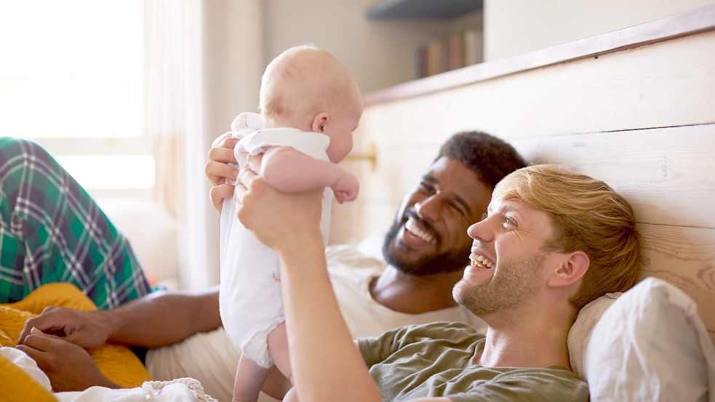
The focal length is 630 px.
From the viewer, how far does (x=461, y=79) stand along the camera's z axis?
1924 millimetres

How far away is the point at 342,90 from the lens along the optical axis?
3.22ft

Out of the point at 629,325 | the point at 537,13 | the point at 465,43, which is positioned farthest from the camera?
the point at 465,43

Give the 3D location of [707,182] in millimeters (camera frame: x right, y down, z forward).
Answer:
(623, -34, 1115)

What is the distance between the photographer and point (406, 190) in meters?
2.28

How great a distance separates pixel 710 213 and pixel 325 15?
2.46 metres

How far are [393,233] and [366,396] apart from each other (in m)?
0.98

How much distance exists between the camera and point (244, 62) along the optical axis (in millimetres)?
2938

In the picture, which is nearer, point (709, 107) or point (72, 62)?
point (709, 107)

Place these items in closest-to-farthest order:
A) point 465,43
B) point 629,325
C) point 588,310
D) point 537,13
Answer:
point 629,325, point 588,310, point 537,13, point 465,43

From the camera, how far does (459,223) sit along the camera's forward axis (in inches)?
66.4

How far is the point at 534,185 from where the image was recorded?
1.21m

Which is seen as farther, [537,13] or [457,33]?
[457,33]

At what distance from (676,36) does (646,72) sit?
99mm

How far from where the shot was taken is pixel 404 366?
1228mm

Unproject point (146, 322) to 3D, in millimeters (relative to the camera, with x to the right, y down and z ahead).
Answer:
(-554, 319, 1644)

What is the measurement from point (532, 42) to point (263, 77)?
1467 millimetres

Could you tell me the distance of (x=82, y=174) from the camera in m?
3.27

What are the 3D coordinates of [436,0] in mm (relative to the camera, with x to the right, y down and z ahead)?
(378, -956, 2980)

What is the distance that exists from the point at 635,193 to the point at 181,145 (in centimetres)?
233

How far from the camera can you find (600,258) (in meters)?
1.17

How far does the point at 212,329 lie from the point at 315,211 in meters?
0.94

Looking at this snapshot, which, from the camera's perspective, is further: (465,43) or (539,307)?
(465,43)
